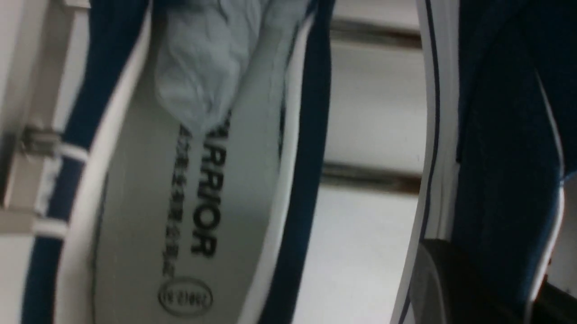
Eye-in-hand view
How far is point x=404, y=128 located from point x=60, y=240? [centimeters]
20.4
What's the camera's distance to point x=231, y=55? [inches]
4.5
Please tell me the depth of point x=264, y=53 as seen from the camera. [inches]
4.7
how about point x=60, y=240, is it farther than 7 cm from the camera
Yes.
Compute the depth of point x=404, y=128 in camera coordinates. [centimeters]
25.2
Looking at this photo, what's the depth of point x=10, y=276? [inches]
9.2
